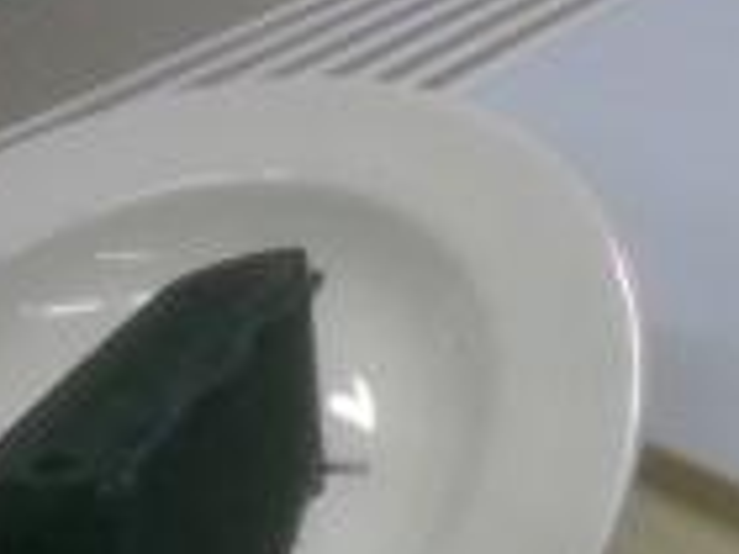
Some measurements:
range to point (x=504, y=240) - 23.7 cm.
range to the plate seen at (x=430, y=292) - 25.0 cm.
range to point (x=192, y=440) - 7.7 cm.
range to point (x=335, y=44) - 53.4 cm.
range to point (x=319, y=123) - 28.5 cm.
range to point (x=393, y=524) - 21.8 cm.
